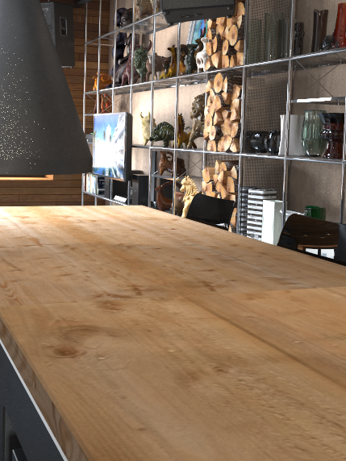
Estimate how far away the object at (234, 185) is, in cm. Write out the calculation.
Edges: (228, 176), (273, 188)
Real span ≈ 31.9 cm
Span in the image = √((273 − 228)² + (188 − 176)²) = 47 px
Focal length ≈ 720 px
Depth = focal length × real span ÷ span in the image = 720 × 31.9 ÷ 47 = 488.7 cm
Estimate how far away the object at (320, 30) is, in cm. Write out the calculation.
Edges: (320, 9), (318, 51)
Real span ≈ 23.3 cm
Span in the image = √((320 − 318)² + (51 − 9)²) = 42 px
Depth = focal length × real span ÷ span in the image = 720 × 23.3 ÷ 42 = 399.4 cm
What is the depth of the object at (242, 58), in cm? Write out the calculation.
Edges: (229, 62), (260, 57)
Real span ≈ 21.5 cm
Span in the image = √((260 − 229)² + (62 − 57)²) = 31 px
Depth = focal length × real span ÷ span in the image = 720 × 21.5 ÷ 31 = 499.4 cm
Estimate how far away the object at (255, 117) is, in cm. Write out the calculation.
Edges: (236, 118), (276, 118)
Real span ≈ 26.7 cm
Span in the image = 276 − 236 = 40 px
Depth = focal length × real span ÷ span in the image = 720 × 26.7 ÷ 40 = 480.6 cm
